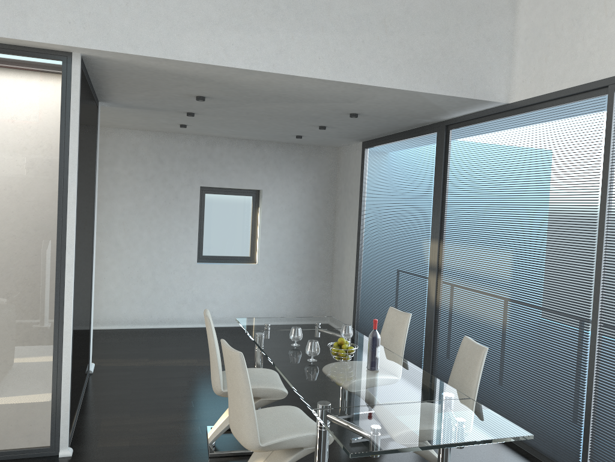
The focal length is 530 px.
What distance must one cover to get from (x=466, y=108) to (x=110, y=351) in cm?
466

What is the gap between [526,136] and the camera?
421cm

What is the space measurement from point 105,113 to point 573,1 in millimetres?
4706

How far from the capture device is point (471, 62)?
14.0ft

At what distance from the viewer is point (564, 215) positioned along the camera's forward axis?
3.81 meters

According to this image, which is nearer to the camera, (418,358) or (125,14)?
(125,14)

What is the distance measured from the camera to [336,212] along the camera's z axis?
318 inches

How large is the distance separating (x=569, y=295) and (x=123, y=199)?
5603 mm

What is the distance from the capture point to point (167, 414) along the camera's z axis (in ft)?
14.5

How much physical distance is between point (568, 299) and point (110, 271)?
223 inches

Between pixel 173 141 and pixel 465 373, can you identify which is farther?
pixel 173 141

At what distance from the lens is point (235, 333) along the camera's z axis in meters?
7.31

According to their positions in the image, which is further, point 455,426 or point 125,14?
point 125,14

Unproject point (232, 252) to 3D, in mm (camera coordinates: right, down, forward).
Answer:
(-1118, 325, 7899)

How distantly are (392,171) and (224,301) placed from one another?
10.1ft

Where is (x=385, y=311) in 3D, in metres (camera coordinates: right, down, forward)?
(0.93, 0.97, 6.38)

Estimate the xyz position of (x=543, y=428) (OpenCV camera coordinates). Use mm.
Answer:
(1726, 1437, 3890)

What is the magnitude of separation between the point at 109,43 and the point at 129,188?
399 cm

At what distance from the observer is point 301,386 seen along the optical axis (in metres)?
3.05

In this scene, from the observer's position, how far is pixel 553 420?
380 cm

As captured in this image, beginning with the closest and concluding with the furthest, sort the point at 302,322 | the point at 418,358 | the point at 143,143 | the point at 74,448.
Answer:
the point at 74,448
the point at 302,322
the point at 418,358
the point at 143,143

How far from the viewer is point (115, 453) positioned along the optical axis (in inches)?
145

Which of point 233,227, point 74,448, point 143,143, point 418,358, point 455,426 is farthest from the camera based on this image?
point 233,227
